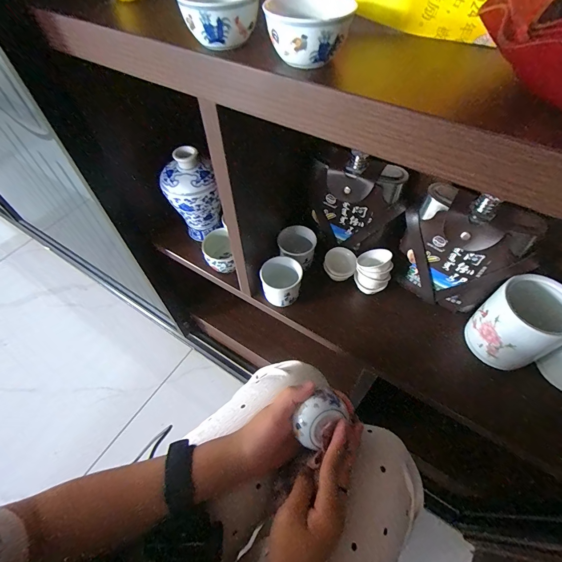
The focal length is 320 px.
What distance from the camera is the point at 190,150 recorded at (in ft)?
1.710

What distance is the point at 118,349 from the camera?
3.172ft

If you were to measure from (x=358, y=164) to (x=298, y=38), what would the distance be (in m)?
0.265

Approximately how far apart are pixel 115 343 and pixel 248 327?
0.433 metres

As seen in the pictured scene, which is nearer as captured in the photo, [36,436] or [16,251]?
[36,436]

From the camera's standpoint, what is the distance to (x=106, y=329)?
3.298 feet

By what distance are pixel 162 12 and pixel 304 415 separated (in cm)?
49.7

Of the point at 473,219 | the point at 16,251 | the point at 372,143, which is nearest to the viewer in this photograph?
the point at 372,143

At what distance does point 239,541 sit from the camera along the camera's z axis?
344mm

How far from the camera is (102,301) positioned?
1044 mm

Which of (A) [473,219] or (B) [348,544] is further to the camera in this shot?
(A) [473,219]

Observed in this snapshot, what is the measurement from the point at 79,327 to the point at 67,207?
55.8 centimetres

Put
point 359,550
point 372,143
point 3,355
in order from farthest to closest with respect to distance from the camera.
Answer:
point 3,355, point 359,550, point 372,143

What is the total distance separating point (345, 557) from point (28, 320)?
1137 millimetres

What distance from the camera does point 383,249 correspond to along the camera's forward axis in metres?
0.534

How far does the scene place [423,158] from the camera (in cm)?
22.0

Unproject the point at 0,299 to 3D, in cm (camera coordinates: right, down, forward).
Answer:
(-93.9, 6.3, 106.9)

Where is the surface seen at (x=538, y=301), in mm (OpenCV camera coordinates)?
(348, 28, 432)

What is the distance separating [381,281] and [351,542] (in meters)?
0.341

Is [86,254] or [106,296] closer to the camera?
[106,296]

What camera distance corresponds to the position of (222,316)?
0.894 meters

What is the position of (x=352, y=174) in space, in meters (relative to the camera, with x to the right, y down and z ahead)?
(0.104, -0.154, 0.464)

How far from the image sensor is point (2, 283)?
3.651 ft
